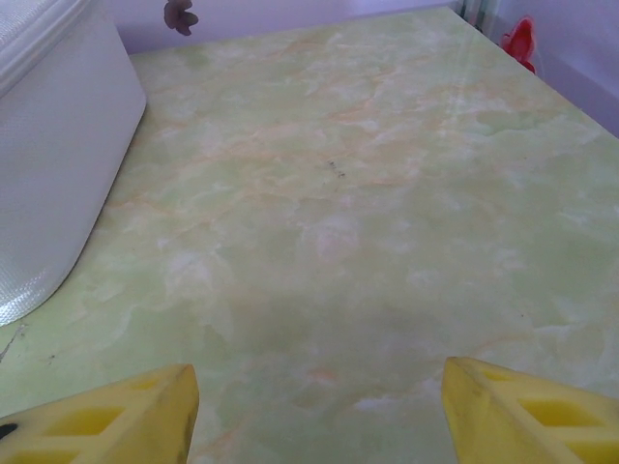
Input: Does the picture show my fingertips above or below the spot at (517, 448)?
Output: Above.
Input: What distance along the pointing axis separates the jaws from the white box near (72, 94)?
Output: 141 millimetres.
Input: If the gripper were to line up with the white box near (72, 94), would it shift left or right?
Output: Left.
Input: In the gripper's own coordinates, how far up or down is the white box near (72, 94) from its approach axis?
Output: 56 millimetres up.
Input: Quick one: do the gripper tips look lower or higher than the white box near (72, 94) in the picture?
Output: Lower.
